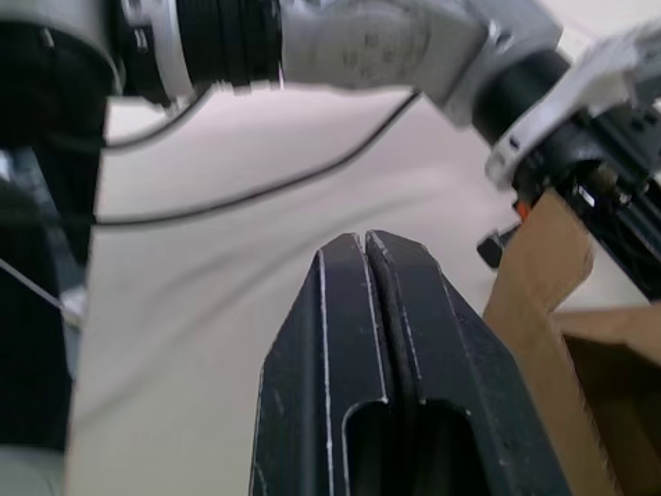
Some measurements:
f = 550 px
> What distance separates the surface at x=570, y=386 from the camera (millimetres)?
Its depth is about 92 mm.
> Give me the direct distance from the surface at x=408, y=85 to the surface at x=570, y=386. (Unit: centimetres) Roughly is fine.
I get 17 cm.
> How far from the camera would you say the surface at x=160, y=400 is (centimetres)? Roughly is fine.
Approximately 23 cm.
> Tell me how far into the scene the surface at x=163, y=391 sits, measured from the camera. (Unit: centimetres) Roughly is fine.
About 23 cm from the camera.
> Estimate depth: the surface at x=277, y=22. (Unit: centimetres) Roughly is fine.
Roughly 20 cm from the viewpoint.
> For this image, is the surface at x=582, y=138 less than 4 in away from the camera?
no
